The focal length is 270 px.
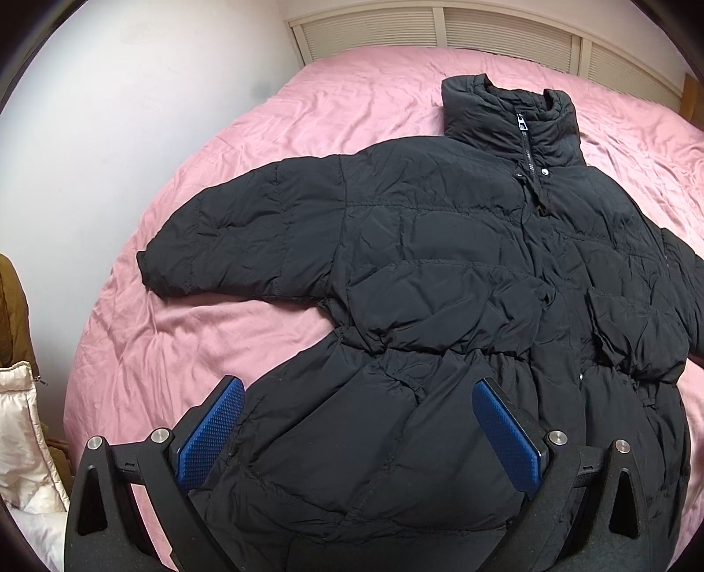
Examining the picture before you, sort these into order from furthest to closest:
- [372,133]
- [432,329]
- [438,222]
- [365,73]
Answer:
[365,73] > [372,133] > [438,222] > [432,329]

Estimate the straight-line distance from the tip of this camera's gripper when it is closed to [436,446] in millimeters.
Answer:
89

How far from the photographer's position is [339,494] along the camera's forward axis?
0.16 meters

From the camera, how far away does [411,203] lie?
0.30 metres

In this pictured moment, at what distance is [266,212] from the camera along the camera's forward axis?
0.33 m

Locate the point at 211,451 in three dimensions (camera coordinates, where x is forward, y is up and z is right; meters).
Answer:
(0.073, -0.053, -0.050)

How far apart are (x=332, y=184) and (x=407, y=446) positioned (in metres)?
0.30

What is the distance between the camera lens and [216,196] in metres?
0.34

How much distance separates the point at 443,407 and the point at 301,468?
0.12 meters

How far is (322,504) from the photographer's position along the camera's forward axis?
0.508 feet

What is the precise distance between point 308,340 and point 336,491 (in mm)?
158

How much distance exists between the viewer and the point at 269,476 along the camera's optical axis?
17.7 cm

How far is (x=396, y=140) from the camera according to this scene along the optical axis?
1.130 ft

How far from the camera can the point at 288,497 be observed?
16.4cm

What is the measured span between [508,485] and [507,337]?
0.12 meters

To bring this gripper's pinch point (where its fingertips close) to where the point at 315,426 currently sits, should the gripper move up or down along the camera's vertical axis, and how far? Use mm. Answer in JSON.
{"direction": "down", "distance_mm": 63}

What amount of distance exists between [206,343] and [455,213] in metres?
0.33

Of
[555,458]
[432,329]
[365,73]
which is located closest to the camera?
[555,458]

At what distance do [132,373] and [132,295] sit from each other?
141 mm

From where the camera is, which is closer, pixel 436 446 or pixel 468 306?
pixel 436 446

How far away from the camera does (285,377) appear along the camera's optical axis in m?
0.22

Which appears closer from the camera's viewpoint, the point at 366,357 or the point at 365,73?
the point at 366,357

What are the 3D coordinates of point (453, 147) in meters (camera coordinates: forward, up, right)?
(0.333, 0.223, 0.144)

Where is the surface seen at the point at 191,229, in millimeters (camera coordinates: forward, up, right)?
(331, 101, -239)

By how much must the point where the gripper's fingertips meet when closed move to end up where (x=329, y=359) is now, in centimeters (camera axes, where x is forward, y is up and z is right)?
(9.1, -1.6, -2.2)

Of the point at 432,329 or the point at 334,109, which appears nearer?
the point at 432,329

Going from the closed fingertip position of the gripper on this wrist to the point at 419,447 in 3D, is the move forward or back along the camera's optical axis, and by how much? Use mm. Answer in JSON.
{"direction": "forward", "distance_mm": 29}
